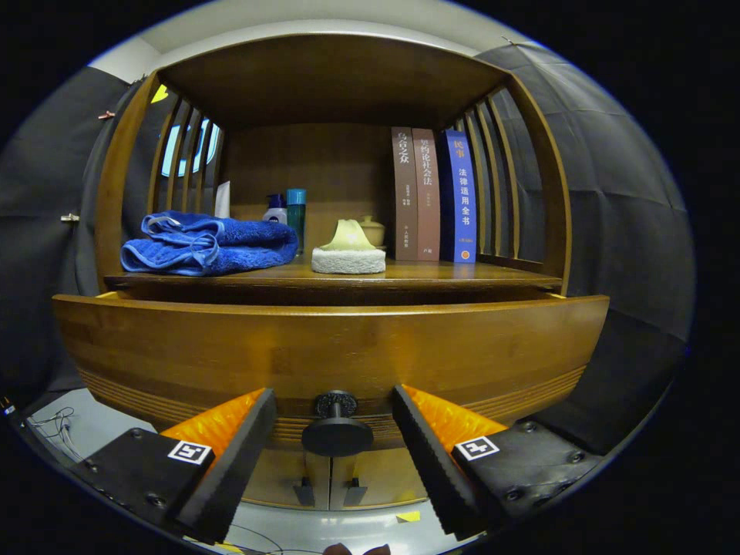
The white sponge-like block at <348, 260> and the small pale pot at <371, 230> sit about 23.6 centimetres from each other.
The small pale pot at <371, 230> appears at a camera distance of 44.9 centimetres.
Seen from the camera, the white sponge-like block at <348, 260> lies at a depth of 22.8 centimetres.
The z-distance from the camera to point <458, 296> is 21.8 centimetres.
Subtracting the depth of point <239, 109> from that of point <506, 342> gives -21.1 centimetres.
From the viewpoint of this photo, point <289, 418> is 13.1 centimetres away.
